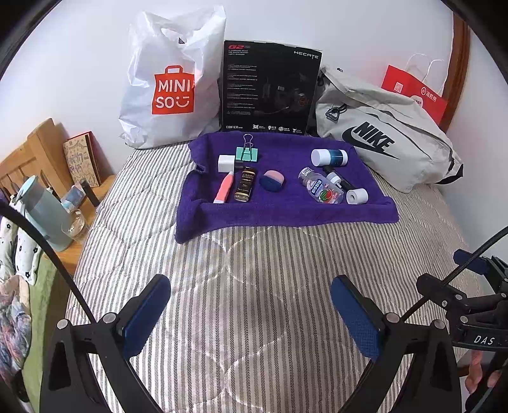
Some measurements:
Question: The rounded pink-and-navy eraser located at <272, 180> — depth? [cm]
Answer: 31.5 centimeters

Question: Which is farther out, the crinkled white plastic bag located at <171, 79> or the white-and-teal cylinder located at <329, 157>?
Answer: The white-and-teal cylinder

Question: How far from the camera would you say the mint binder clip located at <247, 153> is? [cm]
Answer: 36.6 centimeters

Question: For this image, determine the depth of the white cube plug located at <226, 164>. [cm]
Answer: 33.0 centimeters

Question: For my lab report, what is the width of the rounded pink-and-navy eraser located at <272, 180>? [cm]
Answer: 3.7 centimeters

Question: Give the 3D distance separating the white cube plug located at <226, 164> and the short white roll located at <356, 195>. [cm]
Answer: 23.3 centimeters

